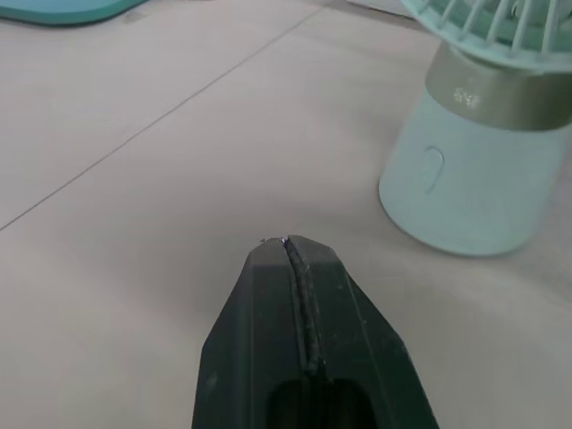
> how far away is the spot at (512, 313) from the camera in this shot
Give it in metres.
Close to 0.184 m.
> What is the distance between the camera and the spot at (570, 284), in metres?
0.196 m.
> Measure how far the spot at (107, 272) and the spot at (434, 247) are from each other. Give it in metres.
0.152 m
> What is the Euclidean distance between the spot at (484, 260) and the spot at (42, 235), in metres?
Straight line: 0.212 m.
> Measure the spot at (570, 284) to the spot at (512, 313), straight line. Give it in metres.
It comes to 0.036 m.
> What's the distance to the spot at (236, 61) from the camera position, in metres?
The depth is 0.342 m.
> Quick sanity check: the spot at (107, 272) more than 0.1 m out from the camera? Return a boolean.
True
